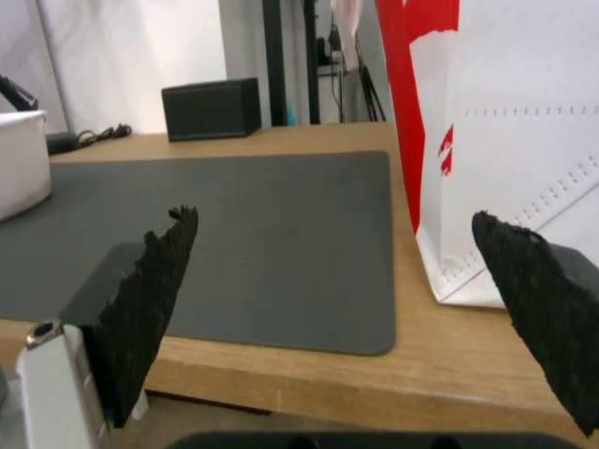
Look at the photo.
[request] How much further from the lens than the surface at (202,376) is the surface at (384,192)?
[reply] about 7.4 in
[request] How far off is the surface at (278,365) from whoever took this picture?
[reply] about 7.9 in
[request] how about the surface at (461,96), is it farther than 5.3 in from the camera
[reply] yes
